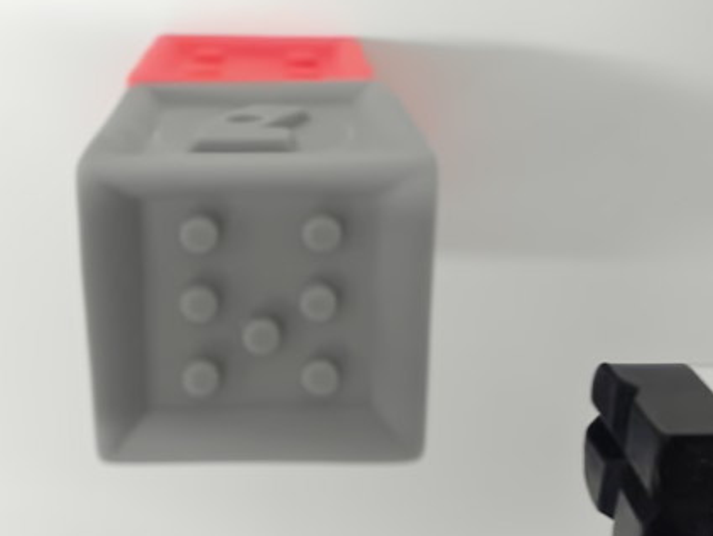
1. Grasp planning: width of the grey cube at pixel (257, 217) in centimetres? Just the number.
5.4
